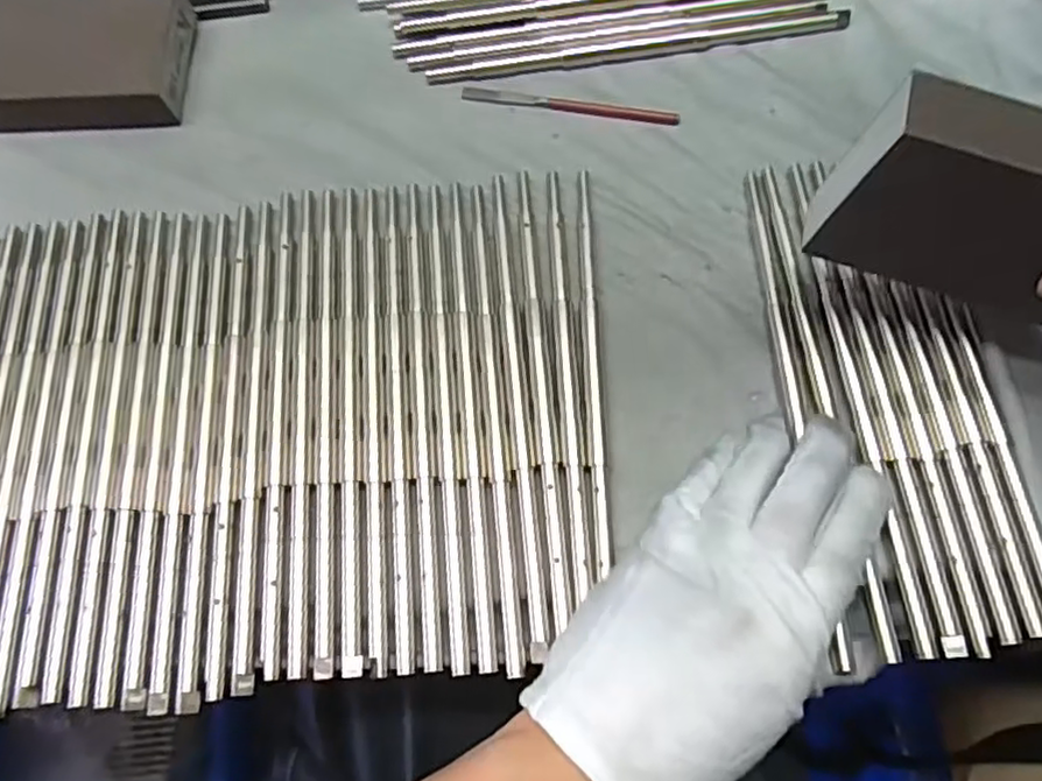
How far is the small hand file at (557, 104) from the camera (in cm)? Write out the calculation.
Edge pixels: (461, 92), (681, 120)
True size ~ 11.0 cm
Size in pixels = sqrt((681 - 461)**2 + (120 - 92)**2) = 222 px
Focal length ~ 730 px
Distance from the camera = focal length * true size / size in pixels = 730 * 11.0 / 222 = 36.2 cm
